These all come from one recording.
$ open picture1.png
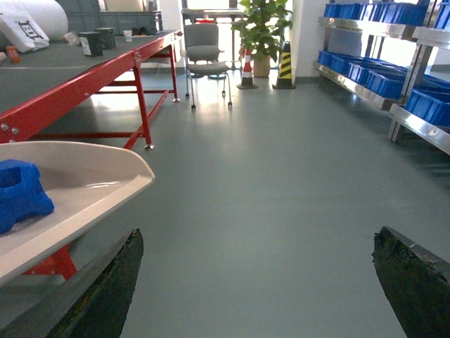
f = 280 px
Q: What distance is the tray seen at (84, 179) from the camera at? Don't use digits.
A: thirty centimetres
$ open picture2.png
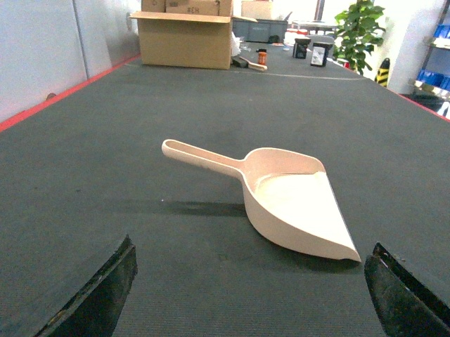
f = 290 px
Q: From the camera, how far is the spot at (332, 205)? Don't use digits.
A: forty-seven centimetres
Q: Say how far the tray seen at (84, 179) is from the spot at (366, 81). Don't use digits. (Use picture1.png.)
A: three hundred twenty-two centimetres
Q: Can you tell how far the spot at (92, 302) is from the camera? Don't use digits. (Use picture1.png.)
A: seven centimetres
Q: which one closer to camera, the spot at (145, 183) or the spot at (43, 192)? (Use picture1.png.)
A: the spot at (43, 192)
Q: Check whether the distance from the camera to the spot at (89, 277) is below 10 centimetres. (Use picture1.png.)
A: yes
